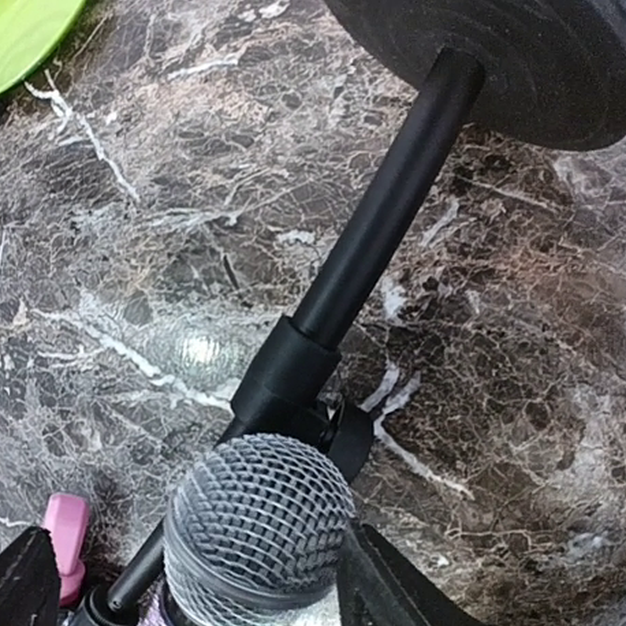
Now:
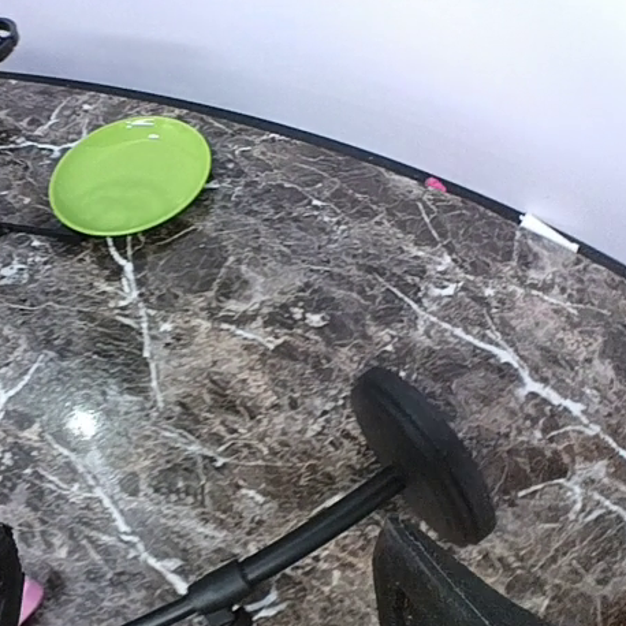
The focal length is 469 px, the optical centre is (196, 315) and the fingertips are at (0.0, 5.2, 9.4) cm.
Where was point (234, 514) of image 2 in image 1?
[282, 276]
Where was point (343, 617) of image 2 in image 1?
[514, 361]
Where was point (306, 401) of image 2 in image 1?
[308, 90]
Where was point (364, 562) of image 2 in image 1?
[504, 260]
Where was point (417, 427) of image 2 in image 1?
out of view
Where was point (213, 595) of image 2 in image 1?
[268, 389]
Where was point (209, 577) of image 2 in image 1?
[255, 366]
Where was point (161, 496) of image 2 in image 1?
[180, 302]
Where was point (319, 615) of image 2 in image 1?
[477, 374]
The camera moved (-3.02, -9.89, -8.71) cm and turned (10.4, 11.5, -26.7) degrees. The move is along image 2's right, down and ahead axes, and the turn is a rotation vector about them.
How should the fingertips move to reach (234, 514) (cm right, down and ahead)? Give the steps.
In image 1: (282, 276)
Lens distortion: too large to triangulate
Estimated depth ≈ 27.6 cm
Right of the camera ≈ 2.4 cm
Down from the camera ≈ 12.5 cm
Offset = (right, down, depth) − fingertips = (2.4, 12.5, 27.6) − (0.0, 5.2, 9.4) = (2.4, 7.3, 18.2) cm
Is that point where the fingertips would close? no
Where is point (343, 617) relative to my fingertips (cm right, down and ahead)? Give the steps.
In image 1: (514, 361)
Lens distortion: too large to triangulate
Estimated depth ≈ 23.4 cm
Right of the camera ≈ 8.9 cm
Down from the camera ≈ 18.3 cm
Offset = (right, down, depth) − fingertips = (8.9, 18.3, 23.4) − (0.0, 5.2, 9.4) = (8.9, 13.1, 14.0) cm
Is that point where the fingertips would close? no
